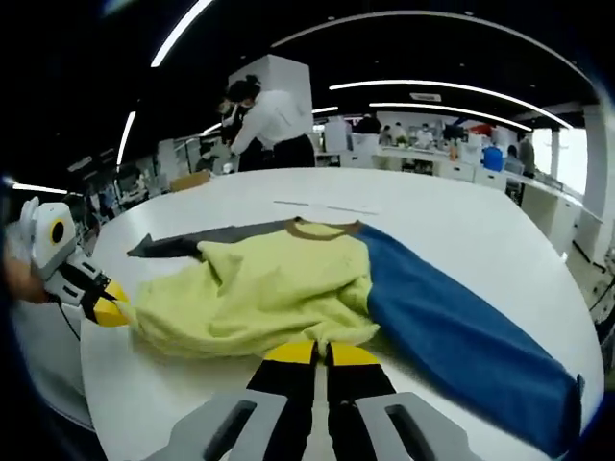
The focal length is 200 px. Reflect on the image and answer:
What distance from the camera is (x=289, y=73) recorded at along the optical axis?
7.312ft

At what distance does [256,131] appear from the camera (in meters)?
1.164

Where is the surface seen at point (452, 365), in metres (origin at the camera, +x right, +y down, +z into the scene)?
(0.106, 0.093, 0.114)

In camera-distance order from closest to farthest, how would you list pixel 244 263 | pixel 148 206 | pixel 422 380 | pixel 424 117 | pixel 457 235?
1. pixel 422 380
2. pixel 244 263
3. pixel 457 235
4. pixel 148 206
5. pixel 424 117

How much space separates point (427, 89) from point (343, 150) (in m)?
4.279

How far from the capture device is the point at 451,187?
2.015ft

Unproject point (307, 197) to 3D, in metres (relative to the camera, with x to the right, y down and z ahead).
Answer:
(-0.029, -0.139, 0.561)

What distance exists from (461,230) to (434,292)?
0.702ft

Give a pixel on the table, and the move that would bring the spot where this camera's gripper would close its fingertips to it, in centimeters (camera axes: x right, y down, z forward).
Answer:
(432, 222), offset (22.1, -10.5, 23.5)

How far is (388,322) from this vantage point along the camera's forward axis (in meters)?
0.157

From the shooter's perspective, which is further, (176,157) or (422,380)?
(176,157)

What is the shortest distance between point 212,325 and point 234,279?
62mm

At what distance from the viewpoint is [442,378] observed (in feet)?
0.350

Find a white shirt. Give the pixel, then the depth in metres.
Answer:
(266, 120), 1.134 metres

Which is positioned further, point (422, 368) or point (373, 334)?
point (373, 334)

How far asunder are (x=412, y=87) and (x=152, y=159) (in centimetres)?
686.8

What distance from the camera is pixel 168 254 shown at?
32.6cm

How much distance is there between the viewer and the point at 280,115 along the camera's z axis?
3.778ft

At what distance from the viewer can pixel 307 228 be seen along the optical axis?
35.8 centimetres
